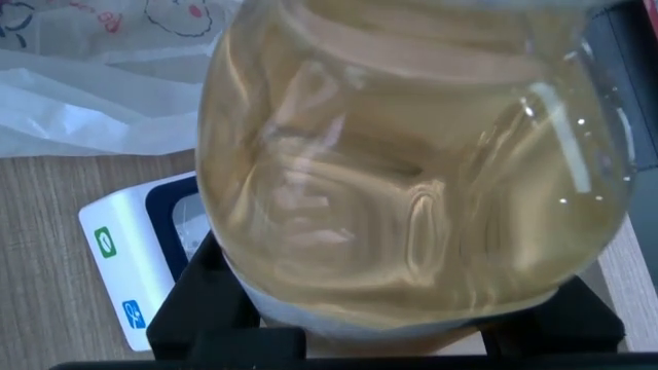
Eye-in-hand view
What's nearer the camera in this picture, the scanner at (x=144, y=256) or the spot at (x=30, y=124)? the spot at (x=30, y=124)
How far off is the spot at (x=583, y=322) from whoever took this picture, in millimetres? 66 mm
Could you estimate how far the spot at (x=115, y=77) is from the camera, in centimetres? 24.0 cm
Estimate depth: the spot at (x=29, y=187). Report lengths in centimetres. 19.6 cm
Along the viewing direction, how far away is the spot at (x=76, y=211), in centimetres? 21.1 cm
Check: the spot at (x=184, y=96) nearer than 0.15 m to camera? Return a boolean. false
